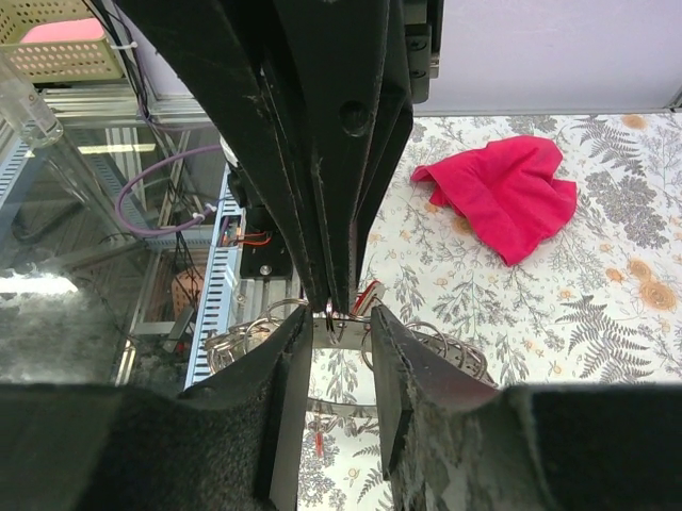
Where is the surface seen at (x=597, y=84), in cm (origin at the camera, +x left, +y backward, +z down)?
(-47.4, -77.3, -33.0)

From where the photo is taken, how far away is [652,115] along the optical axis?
0.743 m

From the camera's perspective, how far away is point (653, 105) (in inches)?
31.98

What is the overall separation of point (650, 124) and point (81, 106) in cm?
103.7

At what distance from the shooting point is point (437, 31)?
0.417 feet

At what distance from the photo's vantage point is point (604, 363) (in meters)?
0.494

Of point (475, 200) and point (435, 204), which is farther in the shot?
point (435, 204)

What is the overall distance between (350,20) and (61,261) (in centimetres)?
64.2

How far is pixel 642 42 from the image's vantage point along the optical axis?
0.706 m

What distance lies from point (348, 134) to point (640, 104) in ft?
3.135

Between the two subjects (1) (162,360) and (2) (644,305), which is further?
(2) (644,305)

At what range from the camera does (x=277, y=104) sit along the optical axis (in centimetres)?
10.0

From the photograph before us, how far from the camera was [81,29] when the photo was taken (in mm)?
786

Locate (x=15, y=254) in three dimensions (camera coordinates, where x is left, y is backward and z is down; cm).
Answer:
(46.6, -58.4, -0.8)

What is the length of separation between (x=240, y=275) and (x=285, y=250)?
0.069m

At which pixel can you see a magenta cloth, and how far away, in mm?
(506, 193), 591 mm

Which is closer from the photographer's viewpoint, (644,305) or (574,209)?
(644,305)

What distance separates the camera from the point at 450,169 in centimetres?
57.4
